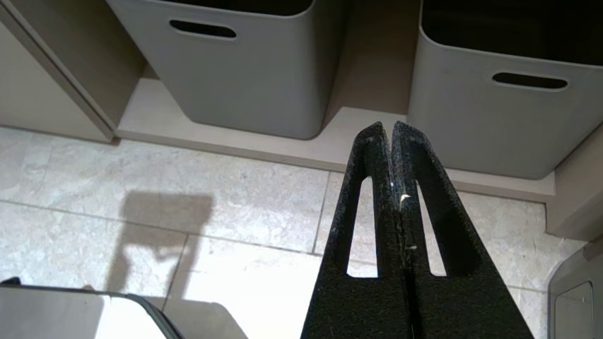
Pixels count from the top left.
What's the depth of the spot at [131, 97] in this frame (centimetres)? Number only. 83.3
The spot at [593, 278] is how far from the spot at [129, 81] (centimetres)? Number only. 75.9
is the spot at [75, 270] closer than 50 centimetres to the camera Nope.
